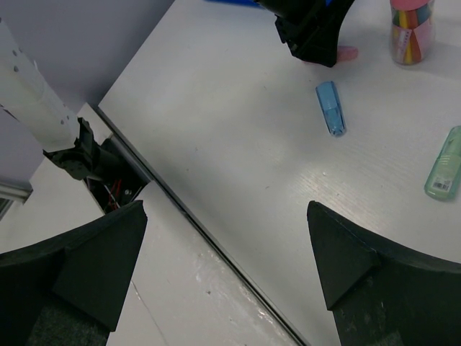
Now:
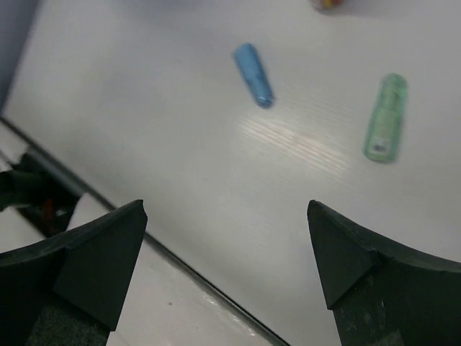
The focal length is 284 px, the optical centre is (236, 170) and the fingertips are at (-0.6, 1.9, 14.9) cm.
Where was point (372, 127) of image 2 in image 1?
[436, 168]
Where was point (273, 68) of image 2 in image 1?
[349, 104]
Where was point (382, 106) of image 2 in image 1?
[449, 151]
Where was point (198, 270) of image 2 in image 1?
[242, 270]
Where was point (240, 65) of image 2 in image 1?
[320, 98]
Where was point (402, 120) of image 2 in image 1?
out of view
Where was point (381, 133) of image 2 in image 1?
[444, 173]
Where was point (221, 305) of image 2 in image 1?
[257, 304]
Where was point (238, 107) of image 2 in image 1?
[311, 133]
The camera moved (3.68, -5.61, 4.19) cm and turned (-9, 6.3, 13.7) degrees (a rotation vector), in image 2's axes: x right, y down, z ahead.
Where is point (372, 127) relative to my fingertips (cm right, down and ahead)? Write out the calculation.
Match in image 1: (436, 168)
Lens distortion: small
Without the rotation = (436, 168) rotated by (9, -6.3, -13.7) degrees = (386, 83)
Shift in y = 83 − 127 = -44 px
Pixels from centre = 83 − 170 = -87 px
Depth = (focal length × move down − pixels from centre × move ahead) ÷ shift = (284 × (-5.61) − (-87) × 4.19) ÷ (-44) = (-1593.24 − (-364.53)) ÷ (-44) = -1228.71 ÷ (-44) = 27.9 cm
Right of the camera ≈ 13.5 cm
Down from the camera ≈ -4.3 cm
Offset = (right, down, depth) − fingertips = (13.5, -4.3, 27.9) − (-0.6, 1.9, 14.9) = (14.1, -6.2, 13.0) cm
Is that point where the fingertips would close? no
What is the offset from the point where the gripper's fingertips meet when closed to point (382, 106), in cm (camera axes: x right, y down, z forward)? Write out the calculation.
Match in image 1: (449, 151)
Lens distortion: small
Without the rotation = (449, 151) rotated by (9, -6.3, -13.7) degrees = (395, 64)
Shift in y = 64 − 106 = -42 px
Pixels from centre = 64 − 170 = -106 px
Depth = (focal length × move down − pixels from centre × move ahead) ÷ shift = (284 × (-5.61) − (-106) × 4.19) ÷ (-42) = (-1593.24 − (-444.14)) ÷ (-42) = -1149.1 ÷ (-42) = 27.4 cm
Right of the camera ≈ 14.3 cm
Down from the camera ≈ -6.3 cm
Offset = (right, down, depth) − fingertips = (14.3, -6.3, 27.4) − (-0.6, 1.9, 14.9) = (14.9, -8.2, 12.5) cm
Is that point where the fingertips would close? no
